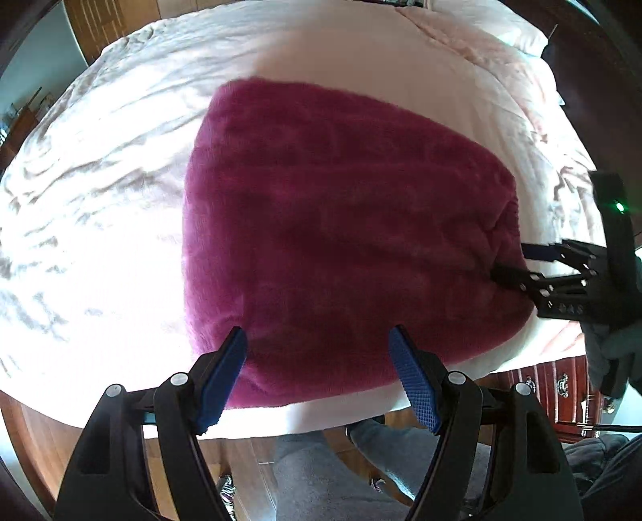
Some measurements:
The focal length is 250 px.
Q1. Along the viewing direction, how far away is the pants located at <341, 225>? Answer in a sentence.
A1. From where the picture was taken, the pants located at <341, 225> is about 14.7 centimetres away.

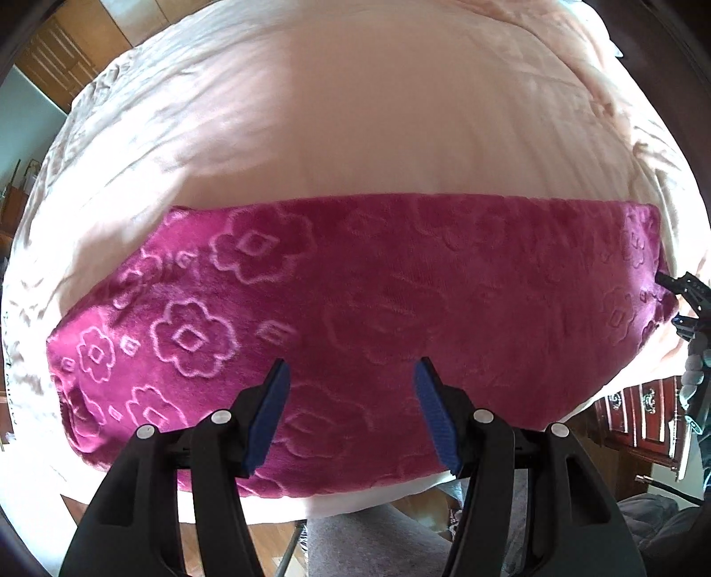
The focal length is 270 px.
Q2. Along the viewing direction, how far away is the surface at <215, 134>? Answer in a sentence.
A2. From where the picture was taken, the surface at <215, 134> is about 19.1 centimetres away.

